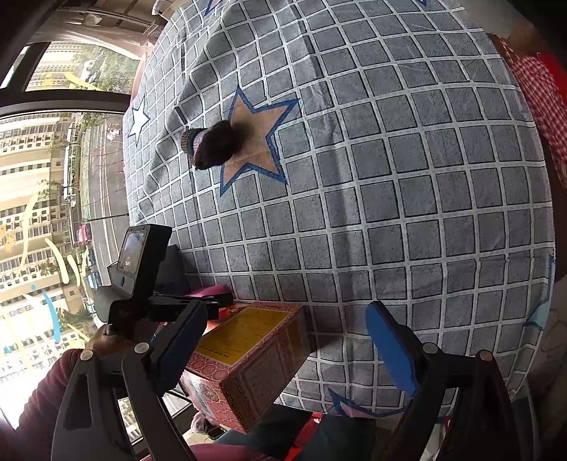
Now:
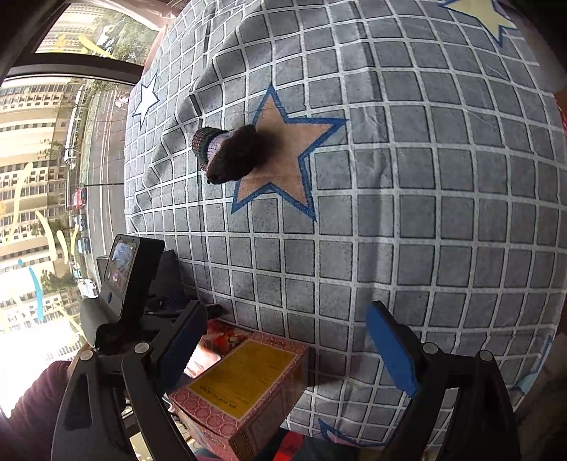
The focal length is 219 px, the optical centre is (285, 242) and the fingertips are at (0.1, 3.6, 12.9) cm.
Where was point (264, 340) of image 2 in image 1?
[261, 306]
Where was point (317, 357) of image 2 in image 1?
[313, 317]
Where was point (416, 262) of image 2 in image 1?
[378, 197]
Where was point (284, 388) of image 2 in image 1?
[279, 341]
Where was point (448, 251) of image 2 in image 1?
[408, 183]
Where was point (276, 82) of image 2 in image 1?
[242, 83]
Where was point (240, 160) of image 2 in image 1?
[221, 148]
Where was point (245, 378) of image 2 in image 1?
[241, 334]
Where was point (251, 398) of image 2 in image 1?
[244, 348]
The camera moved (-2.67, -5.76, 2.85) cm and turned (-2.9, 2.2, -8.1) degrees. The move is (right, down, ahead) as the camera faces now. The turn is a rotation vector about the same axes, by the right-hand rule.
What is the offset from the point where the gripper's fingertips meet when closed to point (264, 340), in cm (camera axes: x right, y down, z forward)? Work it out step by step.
Same point in image 1: (261, 306)
Lens distortion: too large to triangulate
Depth: about 25.2 cm
Right of the camera: about -2.6 cm
Down from the camera: about 12.2 cm
From the fingertips = (right, down, depth) - fingertips = (-2.6, 12.2, 25.2) - (0.1, 3.6, 12.9) = (-2.7, 8.6, 12.3) cm
Between the fingers? no
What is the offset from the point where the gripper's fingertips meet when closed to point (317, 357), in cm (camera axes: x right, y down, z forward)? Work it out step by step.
Same point in image 1: (313, 317)
Lens distortion: too large to triangulate
Depth: about 23.7 cm
Right of the camera: about 3.8 cm
Down from the camera: about 13.9 cm
From the fingertips = (right, down, depth) - fingertips = (3.8, 13.9, 23.7) - (0.1, 3.6, 12.9) = (3.7, 10.3, 10.8) cm
Between the fingers? no
